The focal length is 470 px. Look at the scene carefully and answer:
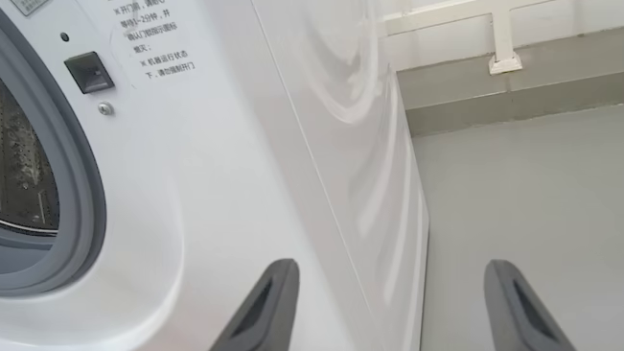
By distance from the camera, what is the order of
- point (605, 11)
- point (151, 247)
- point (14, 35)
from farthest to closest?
point (605, 11) → point (151, 247) → point (14, 35)

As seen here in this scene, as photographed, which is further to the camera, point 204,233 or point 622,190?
point 622,190

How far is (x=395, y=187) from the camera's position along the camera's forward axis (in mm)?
567

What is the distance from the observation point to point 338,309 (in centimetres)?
34.5

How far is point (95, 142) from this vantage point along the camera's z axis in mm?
329

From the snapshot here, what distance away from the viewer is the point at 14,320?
18.99 inches

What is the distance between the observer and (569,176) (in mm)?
762

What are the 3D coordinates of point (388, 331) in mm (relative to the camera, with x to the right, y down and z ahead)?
(76, 158, 460)

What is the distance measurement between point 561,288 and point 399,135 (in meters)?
0.30

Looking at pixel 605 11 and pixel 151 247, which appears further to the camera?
pixel 605 11

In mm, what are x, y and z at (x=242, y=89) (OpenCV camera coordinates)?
(-37, -46, 264)

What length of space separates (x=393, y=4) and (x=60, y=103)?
89.7 cm

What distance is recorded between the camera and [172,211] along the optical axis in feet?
1.09

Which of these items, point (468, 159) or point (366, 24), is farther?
point (468, 159)

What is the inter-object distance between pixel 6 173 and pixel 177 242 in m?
0.35

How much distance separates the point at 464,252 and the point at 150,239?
499mm

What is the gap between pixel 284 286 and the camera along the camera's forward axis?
0.305ft

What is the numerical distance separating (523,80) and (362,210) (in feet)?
2.39

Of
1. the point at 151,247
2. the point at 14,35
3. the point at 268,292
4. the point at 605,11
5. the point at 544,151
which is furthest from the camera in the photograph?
the point at 605,11

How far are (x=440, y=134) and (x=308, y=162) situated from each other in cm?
74.8

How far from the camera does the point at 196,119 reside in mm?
275

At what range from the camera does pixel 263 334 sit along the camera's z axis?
8.1 centimetres

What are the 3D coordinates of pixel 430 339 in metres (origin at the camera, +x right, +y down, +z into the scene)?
(0.156, 0.219, 0.598)
